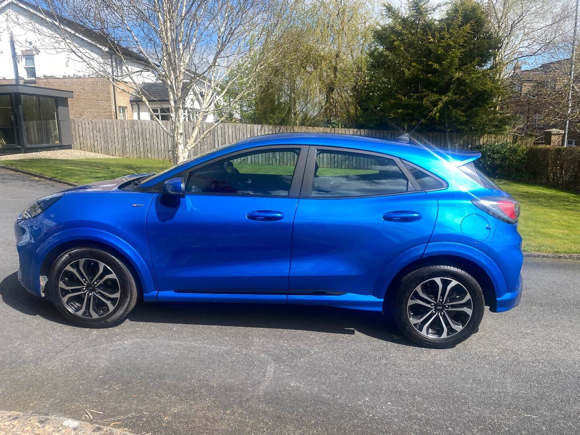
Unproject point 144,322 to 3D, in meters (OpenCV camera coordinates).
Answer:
(-1.37, 0.99, 4.29)

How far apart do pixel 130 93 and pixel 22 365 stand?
30.1 feet

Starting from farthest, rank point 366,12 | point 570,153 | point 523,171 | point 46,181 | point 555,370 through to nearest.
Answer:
point 366,12 → point 523,171 → point 570,153 → point 46,181 → point 555,370

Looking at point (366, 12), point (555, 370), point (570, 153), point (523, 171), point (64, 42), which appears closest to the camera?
point (555, 370)

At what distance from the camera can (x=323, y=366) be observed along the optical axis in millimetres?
3617

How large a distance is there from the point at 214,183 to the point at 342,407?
212 cm

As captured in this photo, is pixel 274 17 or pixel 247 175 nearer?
pixel 247 175

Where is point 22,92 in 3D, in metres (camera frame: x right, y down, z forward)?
(-11.51, -5.36, 19.62)

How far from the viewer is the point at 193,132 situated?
498 inches

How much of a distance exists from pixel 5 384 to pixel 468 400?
3.24 m

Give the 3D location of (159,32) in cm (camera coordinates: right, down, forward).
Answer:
(-293, -418, 1027)

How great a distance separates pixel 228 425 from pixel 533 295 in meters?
4.23

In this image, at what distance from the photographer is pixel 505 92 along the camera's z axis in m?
19.1

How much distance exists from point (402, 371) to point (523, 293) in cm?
273

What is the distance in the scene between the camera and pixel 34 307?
14.8ft

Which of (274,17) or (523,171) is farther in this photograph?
(523,171)

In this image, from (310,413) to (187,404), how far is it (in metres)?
0.82

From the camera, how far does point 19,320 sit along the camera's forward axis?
4211 millimetres

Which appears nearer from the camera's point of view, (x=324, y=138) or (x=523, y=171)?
(x=324, y=138)

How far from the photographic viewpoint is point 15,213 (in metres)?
8.73

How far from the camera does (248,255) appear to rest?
12.8 feet

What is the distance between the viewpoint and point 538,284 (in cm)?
588

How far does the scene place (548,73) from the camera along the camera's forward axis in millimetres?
18219
